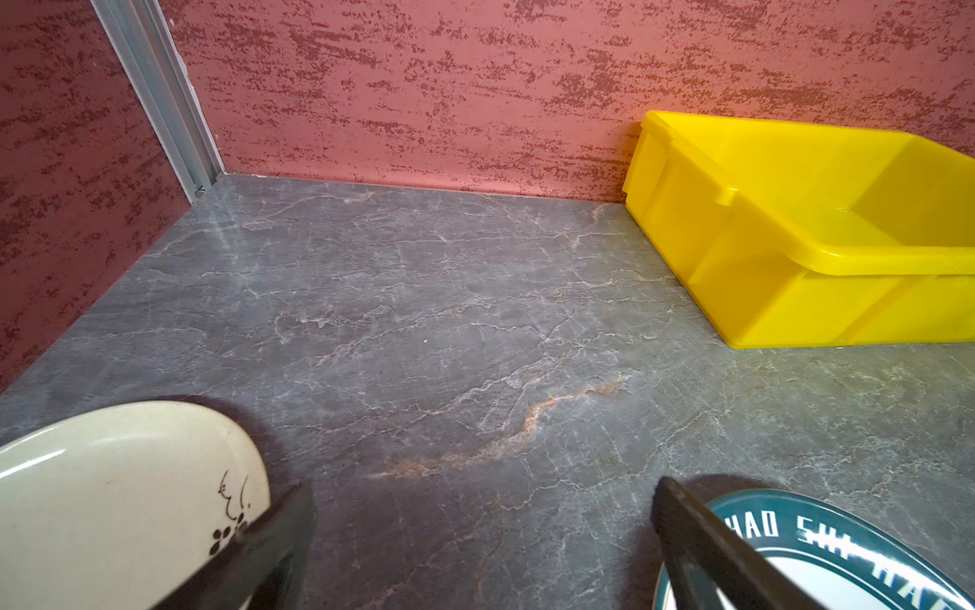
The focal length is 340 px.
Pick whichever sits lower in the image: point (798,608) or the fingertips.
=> point (798,608)
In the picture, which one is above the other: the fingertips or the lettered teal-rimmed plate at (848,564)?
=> the fingertips
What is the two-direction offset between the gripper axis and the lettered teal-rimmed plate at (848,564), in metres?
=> right: 0.183 meters, down: 0.099 meters
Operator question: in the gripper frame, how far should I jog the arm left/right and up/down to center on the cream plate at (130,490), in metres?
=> left: 0.172 meters, down: 0.063 meters
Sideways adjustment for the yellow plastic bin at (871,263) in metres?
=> right: 0.239 meters
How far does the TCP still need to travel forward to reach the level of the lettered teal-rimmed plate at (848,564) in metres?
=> 0.035 meters
